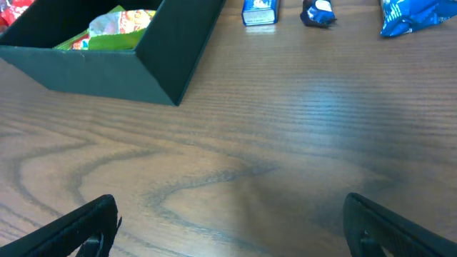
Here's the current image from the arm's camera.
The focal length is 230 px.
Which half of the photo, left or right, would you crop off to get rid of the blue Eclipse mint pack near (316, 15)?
Right
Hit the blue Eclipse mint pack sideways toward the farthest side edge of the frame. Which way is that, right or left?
Left
